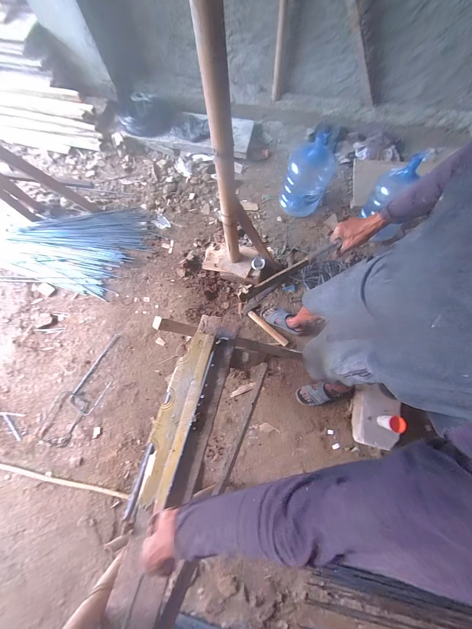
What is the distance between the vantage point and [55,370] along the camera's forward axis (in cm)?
138.6

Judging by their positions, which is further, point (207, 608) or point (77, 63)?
point (77, 63)

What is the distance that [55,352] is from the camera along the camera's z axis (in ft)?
4.69

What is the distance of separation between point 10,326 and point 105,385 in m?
0.83

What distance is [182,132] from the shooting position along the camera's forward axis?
1.88 metres

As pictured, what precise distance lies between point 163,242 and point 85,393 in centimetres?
110.1

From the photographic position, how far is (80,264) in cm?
164.8

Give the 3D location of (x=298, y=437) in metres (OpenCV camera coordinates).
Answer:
(0.364, 0.716, 1.348)

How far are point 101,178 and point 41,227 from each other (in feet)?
1.98

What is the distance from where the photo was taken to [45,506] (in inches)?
48.57

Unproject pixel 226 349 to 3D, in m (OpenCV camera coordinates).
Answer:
(-0.027, 0.099, 0.653)

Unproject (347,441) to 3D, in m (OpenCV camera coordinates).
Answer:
(0.650, 0.742, 1.353)

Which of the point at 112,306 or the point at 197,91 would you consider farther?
the point at 197,91

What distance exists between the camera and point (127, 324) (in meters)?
1.46

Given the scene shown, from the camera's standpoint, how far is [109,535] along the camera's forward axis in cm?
118.5

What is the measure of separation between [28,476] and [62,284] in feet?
3.75

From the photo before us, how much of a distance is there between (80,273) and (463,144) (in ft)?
9.87

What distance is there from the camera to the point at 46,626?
1.13 meters

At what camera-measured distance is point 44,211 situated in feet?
5.86

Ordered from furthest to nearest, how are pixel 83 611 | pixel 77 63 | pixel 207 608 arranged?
pixel 77 63 > pixel 207 608 > pixel 83 611

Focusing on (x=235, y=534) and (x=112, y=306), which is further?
(x=112, y=306)

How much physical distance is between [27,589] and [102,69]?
3390mm

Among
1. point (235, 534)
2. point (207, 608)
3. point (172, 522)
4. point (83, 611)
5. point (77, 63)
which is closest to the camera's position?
point (235, 534)
